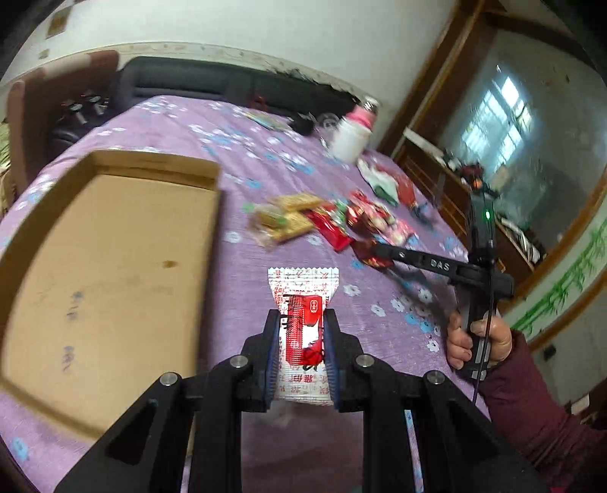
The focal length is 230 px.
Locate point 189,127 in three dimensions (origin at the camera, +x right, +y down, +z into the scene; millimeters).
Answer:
(-245, -277, 412)

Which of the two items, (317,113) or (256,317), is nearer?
(256,317)

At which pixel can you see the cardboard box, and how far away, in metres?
(114, 266), 0.162 metres

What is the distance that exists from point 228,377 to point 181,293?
136 mm

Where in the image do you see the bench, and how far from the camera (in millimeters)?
(183, 79), 1020 millimeters

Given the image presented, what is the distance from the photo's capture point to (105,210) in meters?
0.194

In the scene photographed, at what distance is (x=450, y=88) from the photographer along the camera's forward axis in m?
1.055

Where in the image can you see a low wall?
(207, 266)

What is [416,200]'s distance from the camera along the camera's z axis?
554mm

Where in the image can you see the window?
[505, 114]

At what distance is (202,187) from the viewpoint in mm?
284

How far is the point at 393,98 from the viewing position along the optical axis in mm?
1573

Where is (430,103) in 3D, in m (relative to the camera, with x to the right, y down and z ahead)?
(0.877, -1.037, 1.164)

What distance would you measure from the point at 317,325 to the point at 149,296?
143mm

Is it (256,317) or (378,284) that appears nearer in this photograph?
(256,317)

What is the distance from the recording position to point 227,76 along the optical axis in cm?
110.3

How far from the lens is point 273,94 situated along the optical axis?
1.255 m

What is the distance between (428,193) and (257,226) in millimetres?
1240

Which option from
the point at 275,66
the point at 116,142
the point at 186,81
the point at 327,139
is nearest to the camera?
the point at 116,142

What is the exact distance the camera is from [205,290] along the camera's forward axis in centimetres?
19.4

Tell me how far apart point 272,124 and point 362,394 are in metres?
0.655
